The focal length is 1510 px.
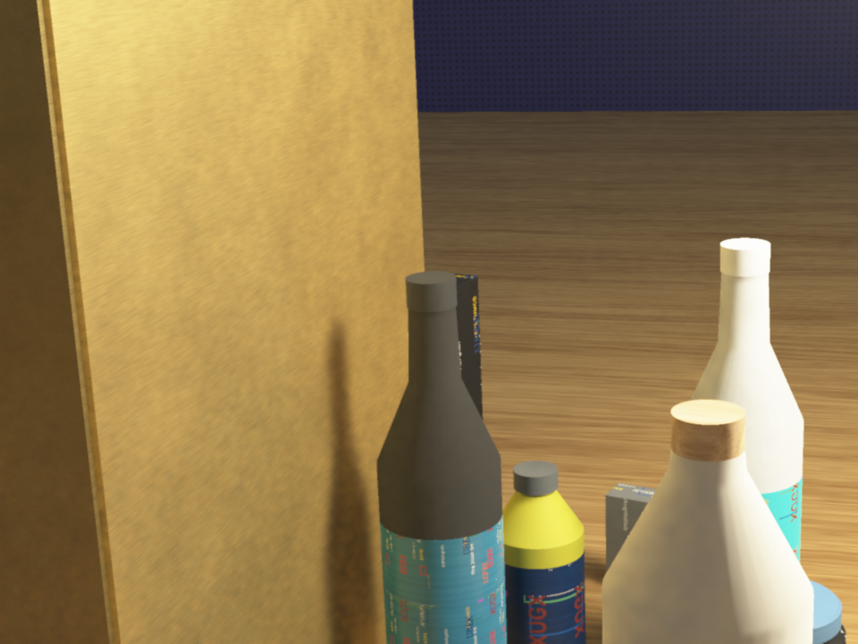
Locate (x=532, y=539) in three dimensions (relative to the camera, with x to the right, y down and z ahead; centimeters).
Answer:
(6.8, 14.4, 99.4)

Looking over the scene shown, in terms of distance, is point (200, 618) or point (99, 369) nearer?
point (99, 369)

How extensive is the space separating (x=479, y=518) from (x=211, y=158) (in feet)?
0.936

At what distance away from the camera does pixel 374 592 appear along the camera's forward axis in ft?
3.309

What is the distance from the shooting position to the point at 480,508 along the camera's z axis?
0.896 m

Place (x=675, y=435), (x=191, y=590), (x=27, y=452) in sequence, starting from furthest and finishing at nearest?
(x=191, y=590)
(x=27, y=452)
(x=675, y=435)

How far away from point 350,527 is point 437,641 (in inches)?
3.79

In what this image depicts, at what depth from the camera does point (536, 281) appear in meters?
2.049

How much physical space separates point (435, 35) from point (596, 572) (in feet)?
8.349

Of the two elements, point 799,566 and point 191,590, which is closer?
point 799,566

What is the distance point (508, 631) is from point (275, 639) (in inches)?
8.74

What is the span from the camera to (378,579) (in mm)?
1016

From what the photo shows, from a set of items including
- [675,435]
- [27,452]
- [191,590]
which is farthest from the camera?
[191,590]

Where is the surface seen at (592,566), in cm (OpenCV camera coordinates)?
(12.9, 19.3, 119.2)

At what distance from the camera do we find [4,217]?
0.628 m

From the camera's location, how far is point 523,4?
3493 mm

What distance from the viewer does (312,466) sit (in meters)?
0.891

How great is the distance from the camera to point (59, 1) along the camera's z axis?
605 millimetres

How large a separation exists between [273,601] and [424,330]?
177mm

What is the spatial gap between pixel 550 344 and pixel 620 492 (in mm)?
637

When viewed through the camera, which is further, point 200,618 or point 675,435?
point 200,618

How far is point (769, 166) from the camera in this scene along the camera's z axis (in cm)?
277.0

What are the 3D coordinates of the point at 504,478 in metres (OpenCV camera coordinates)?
(0.069, 0.143, 1.375)
